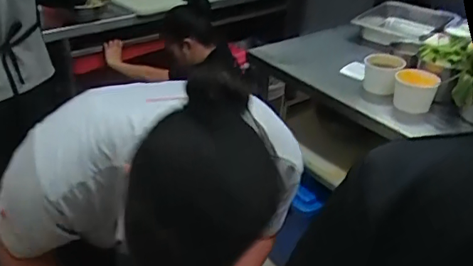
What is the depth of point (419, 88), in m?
1.28
